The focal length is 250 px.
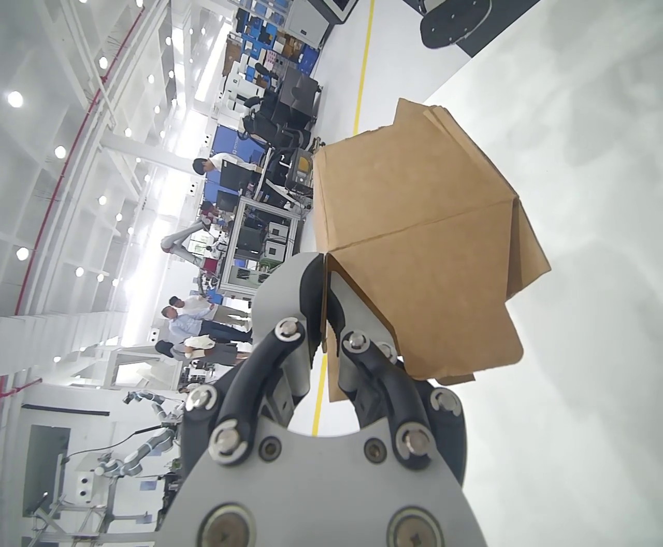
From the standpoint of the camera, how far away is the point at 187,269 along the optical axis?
277.75 inches

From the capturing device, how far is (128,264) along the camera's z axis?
271.67 inches

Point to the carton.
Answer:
(415, 218)

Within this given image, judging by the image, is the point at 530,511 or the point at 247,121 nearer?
the point at 530,511

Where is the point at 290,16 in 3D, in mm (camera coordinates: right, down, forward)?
(-643, -5071, 4491)

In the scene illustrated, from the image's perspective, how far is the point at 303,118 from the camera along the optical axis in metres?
4.032

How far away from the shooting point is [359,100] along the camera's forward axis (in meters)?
2.640

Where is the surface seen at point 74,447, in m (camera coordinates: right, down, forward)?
(-5.772, 3.969, 5.137)

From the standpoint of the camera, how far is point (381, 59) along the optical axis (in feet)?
7.803

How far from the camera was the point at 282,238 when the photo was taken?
10.804ft

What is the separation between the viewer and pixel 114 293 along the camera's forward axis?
671.2 cm

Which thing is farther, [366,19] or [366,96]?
[366,19]

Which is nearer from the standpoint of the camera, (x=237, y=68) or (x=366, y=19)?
(x=366, y=19)

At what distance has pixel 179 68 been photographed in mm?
6780

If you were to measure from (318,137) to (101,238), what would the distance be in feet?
21.603

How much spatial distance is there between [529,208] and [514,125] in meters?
0.152

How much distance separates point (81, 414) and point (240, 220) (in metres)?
6.488

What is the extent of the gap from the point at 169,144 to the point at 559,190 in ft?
31.246
